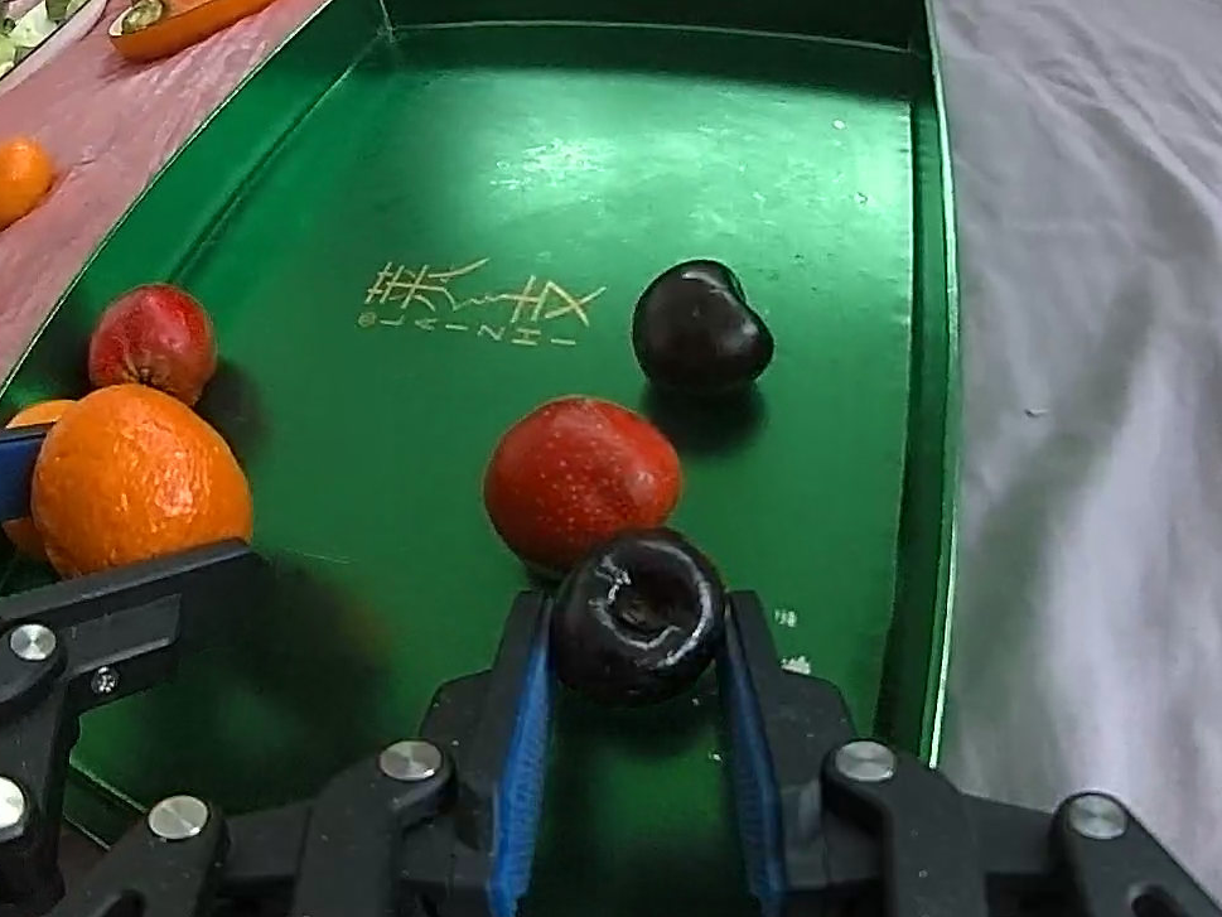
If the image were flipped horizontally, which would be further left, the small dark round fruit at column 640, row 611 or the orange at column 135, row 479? the small dark round fruit
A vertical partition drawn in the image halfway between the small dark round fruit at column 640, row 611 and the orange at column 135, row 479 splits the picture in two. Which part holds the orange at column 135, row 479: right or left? left
